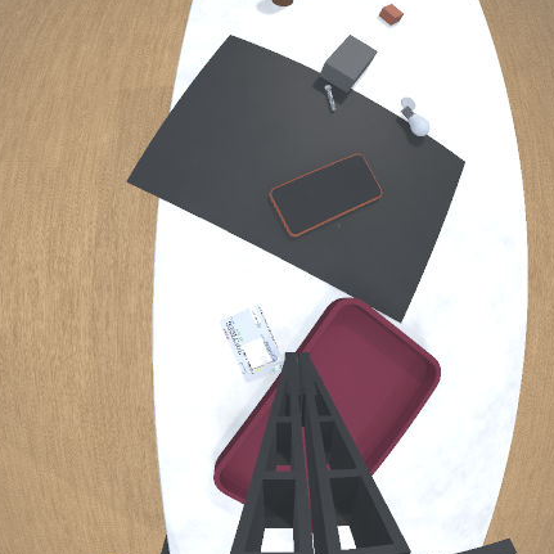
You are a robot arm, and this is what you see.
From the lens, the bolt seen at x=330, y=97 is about 45 centimetres away.
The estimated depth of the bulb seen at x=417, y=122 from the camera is 44 centimetres.
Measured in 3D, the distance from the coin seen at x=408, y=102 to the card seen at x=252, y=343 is 42 centimetres.
